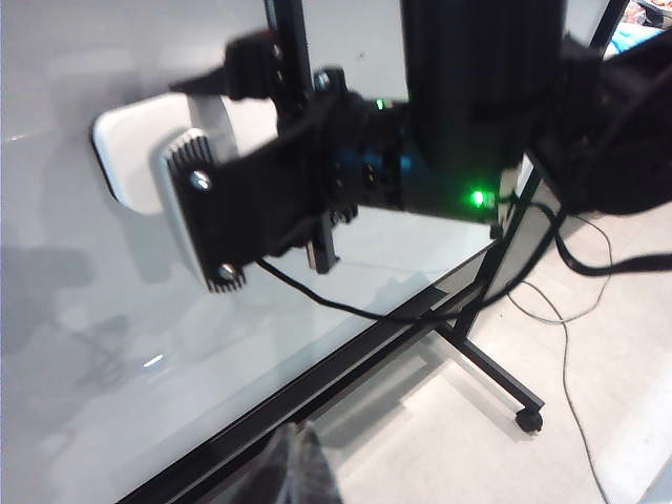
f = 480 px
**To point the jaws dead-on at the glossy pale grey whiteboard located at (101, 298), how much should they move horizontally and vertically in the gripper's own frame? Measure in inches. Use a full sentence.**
To center the glossy pale grey whiteboard located at (101, 298) on the tool axis, the gripper moves 7.0 inches left and 5.0 inches down.

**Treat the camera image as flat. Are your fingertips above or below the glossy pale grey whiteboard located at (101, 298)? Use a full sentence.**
In the camera image, the fingertips are below the glossy pale grey whiteboard located at (101, 298).

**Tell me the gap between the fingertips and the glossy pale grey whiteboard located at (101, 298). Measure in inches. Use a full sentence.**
The separation between the fingertips and the glossy pale grey whiteboard located at (101, 298) measures 12.7 inches.

